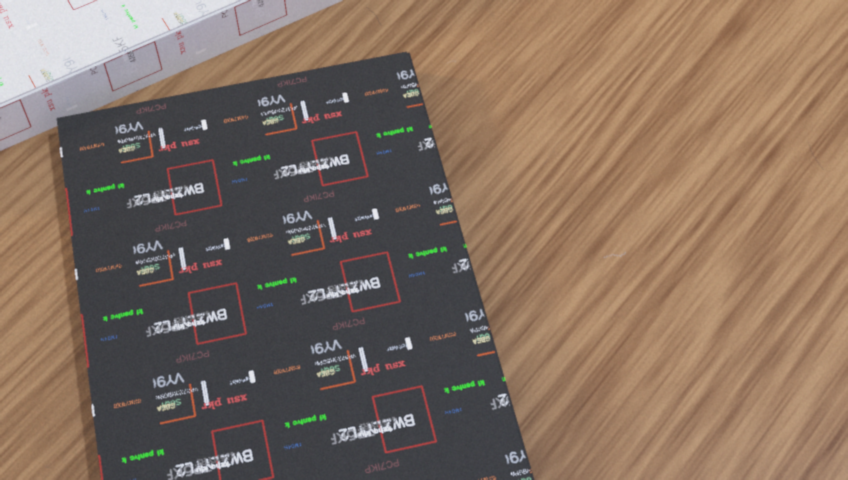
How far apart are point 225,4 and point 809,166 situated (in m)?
0.232

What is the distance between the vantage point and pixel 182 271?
0.517m

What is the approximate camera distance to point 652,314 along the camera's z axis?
520mm

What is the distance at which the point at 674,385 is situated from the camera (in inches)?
19.90

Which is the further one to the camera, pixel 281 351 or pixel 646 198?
pixel 646 198

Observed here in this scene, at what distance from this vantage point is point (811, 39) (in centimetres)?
58.6

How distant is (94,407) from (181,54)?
0.154 m

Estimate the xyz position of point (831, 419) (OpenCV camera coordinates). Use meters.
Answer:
(0.139, 0.061, 0.498)

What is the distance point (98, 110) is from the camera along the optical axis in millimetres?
556

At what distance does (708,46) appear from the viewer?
0.584 meters

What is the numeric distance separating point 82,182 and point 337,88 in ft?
0.334

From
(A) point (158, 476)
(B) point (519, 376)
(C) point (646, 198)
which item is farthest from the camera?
(C) point (646, 198)

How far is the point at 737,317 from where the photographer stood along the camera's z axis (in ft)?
1.703

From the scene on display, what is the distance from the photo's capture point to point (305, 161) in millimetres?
542

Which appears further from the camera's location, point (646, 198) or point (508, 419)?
point (646, 198)

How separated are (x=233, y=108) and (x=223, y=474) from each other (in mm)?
149

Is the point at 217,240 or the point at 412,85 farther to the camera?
the point at 412,85

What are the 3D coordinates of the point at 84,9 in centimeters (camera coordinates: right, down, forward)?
(-13.2, -8.9, 56.7)

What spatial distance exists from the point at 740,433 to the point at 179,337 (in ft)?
0.637

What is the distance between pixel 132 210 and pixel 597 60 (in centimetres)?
19.2

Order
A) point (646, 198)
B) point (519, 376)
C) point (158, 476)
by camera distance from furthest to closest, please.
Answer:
point (646, 198), point (519, 376), point (158, 476)

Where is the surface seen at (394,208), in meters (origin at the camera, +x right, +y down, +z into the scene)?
(-0.011, -0.011, 0.530)

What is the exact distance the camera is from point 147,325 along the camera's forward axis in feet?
1.660
